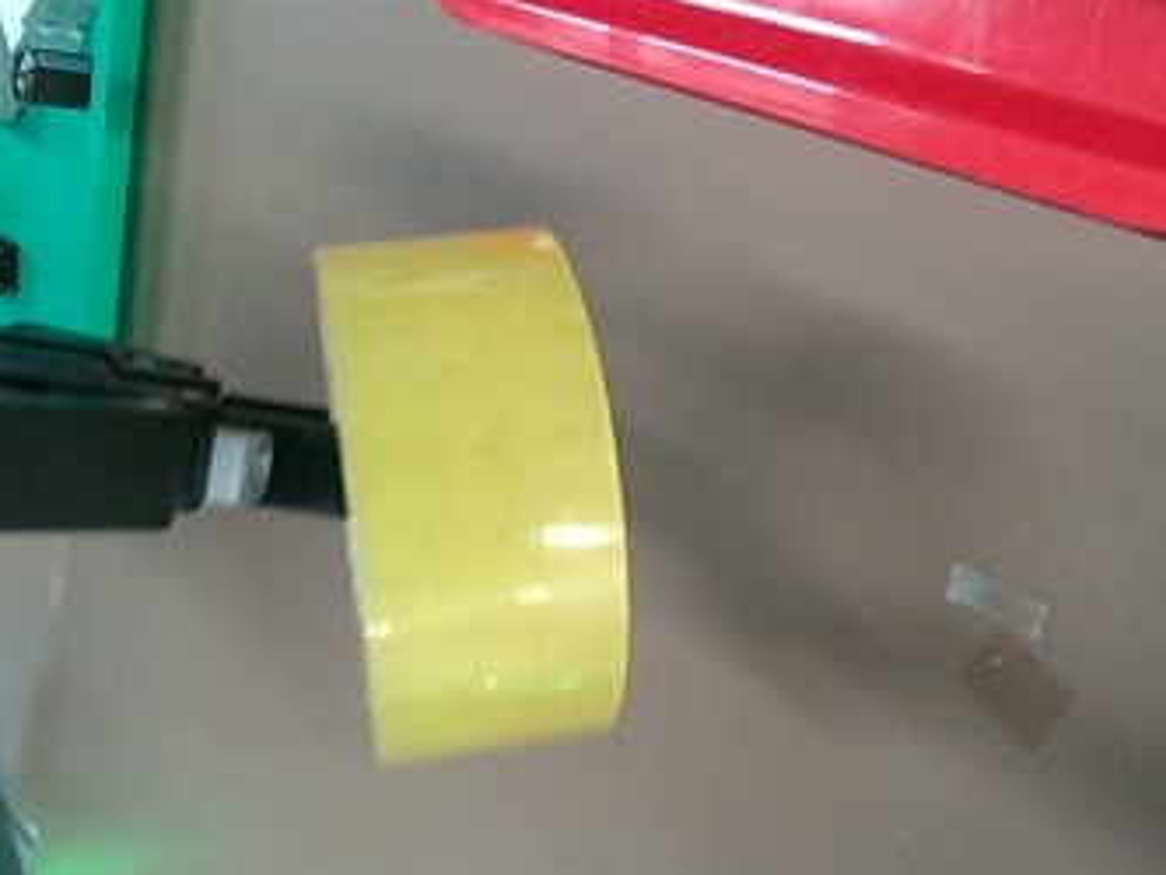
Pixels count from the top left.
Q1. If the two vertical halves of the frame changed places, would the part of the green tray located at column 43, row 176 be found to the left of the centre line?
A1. No

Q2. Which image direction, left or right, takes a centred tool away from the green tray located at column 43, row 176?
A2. Right

